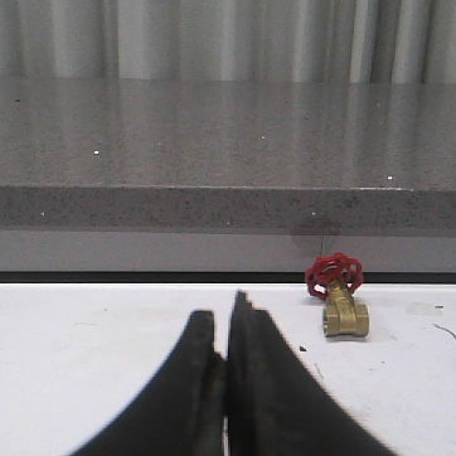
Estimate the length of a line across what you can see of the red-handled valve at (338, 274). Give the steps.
Physical size ≈ 5.0 cm
Edge pixels: (305, 281), (362, 269)
Size in pixels = √((362 - 305)² + (281 - 269)²) = 58 px
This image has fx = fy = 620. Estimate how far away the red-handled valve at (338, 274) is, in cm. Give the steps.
Distance = focal length × physical size / size in pixels = 620 × 5.0 / 58 = 53.4 cm
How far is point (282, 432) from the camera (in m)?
0.076
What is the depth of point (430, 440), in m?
0.388
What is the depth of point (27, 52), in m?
1.111
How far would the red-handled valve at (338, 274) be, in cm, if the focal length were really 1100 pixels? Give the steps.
Distance = focal length × physical size / size in pixels = 1100 × 5.0 / 58 = 94.8 cm
